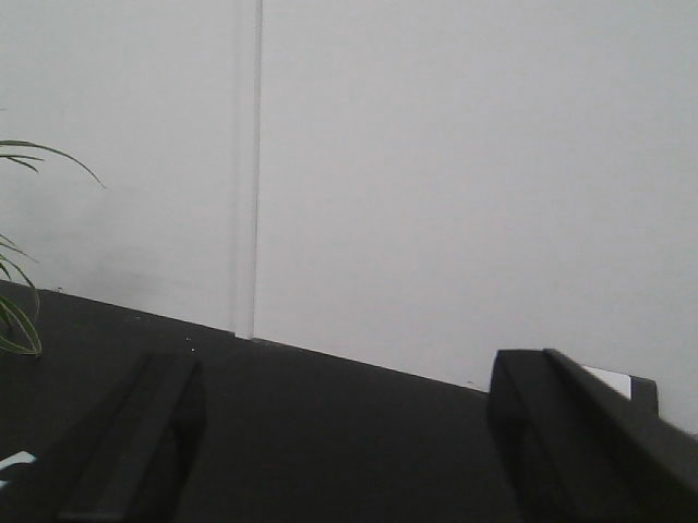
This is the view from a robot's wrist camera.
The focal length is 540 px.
Figure out whether the point at x=577, y=466 or the point at x=133, y=269 is nearer the camera. Tell me briefly.
The point at x=577, y=466.

If I drew a straight line from the point at x=303, y=507 to the point at x=577, y=466, how long would it be? A rough figure will do. Answer in a sentence.
My estimate is 48 centimetres.

How far do you reckon the point at x=133, y=269 is from the point at x=613, y=167? A rough figure will do. Answer in a sentence.
That's roughly 76 centimetres.

Check if the point at x=208, y=274 is closer to camera than the point at x=303, y=507. Reply YES or NO.
NO

camera to the point at x=613, y=167 distance pls
A rough figure will do. Tell me briefly.
64 centimetres or so.

Distance of the point at x=71, y=330 from the lens? A rough figure will do. Tell me briefly.
Depth: 86 centimetres.

From this vantage point, how far off is the point at x=305, y=289? A rough figure will do. Answer in a sentence.
Its depth is about 83 centimetres.

Between the point at x=305, y=289 and the point at x=71, y=330, how far is it? A rough figure will do. Answer in a sentence.
The distance is about 38 centimetres.

